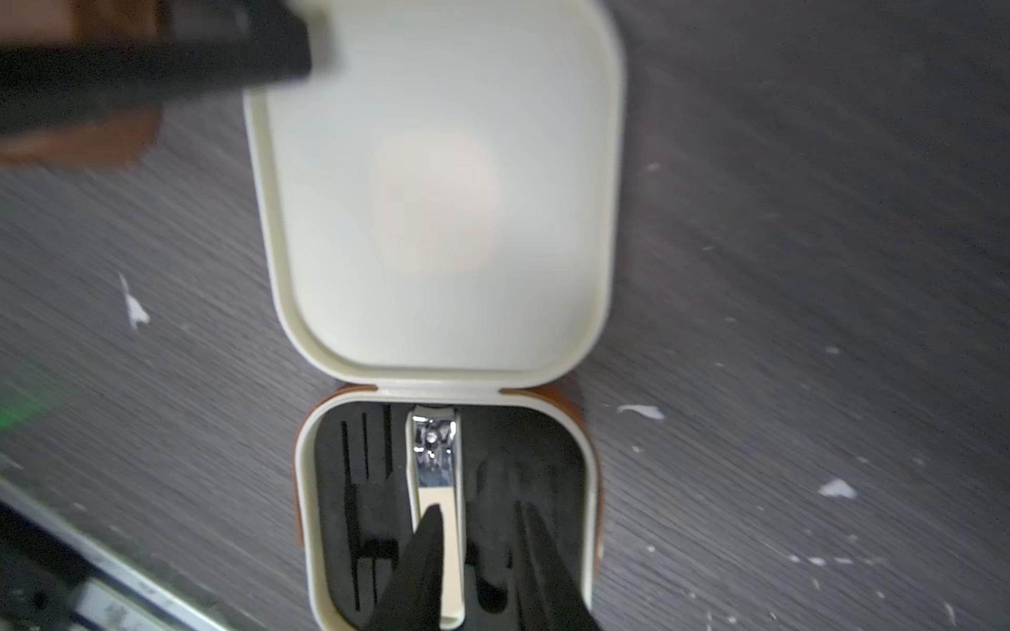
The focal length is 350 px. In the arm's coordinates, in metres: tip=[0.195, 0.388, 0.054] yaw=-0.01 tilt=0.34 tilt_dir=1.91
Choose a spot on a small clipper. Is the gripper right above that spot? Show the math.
Small clipper: pixel (433, 424)
Where the gripper would land: (505, 459)
Error right in the image ≈ -0.025 m
Error up in the image ≈ 0.012 m
Image right, in the arm's axes = (cos(yaw), sin(yaw)) = (cos(-0.01), sin(-0.01)) = (1.000, -0.010)
Image up, in the arm's axes = (-sin(yaw), cos(yaw)) = (0.010, 1.000)
Move = error right * image right + error up * image up = -0.025 * (1.000, -0.010) + 0.012 * (0.010, 1.000) = (-0.025, 0.012) m
Target = tip + move = (0.195, 0.388) + (-0.025, 0.012) = (0.170, 0.400) m
Distance to move = sqrt((-0.025)^2 + 0.012^2) = 0.028 m
Lined up (within 0.02 m)? 0.028 >= 0.02, so no
